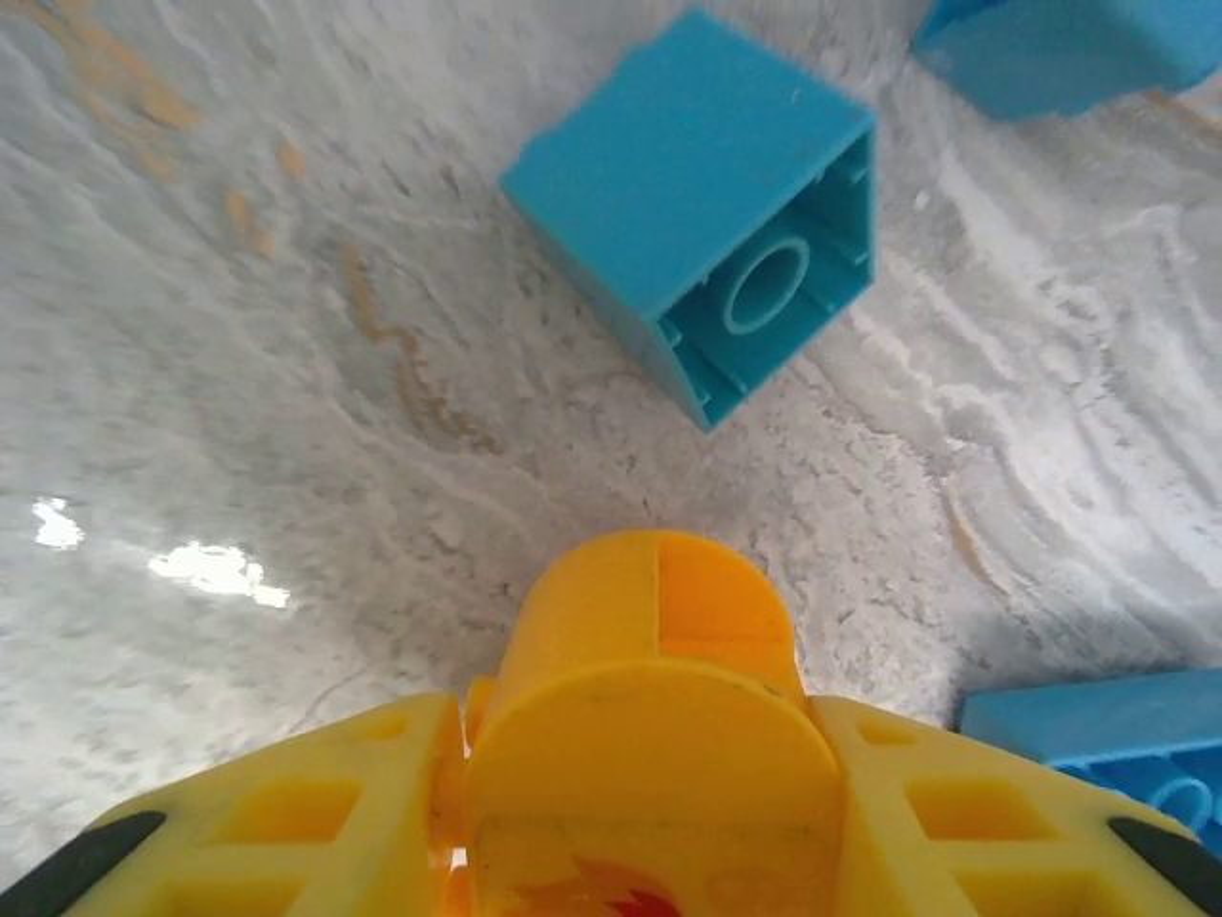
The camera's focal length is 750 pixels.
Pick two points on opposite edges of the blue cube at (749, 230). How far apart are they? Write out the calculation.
True size ≈ 4.1 cm
Edge pixels: (611, 76), (830, 320)
Size in pixels = sqrt((830 - 611)^2 + (320 - 76)^2) = 328 px
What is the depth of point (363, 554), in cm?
10.6
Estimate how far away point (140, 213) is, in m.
0.089
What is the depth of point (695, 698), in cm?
7.2
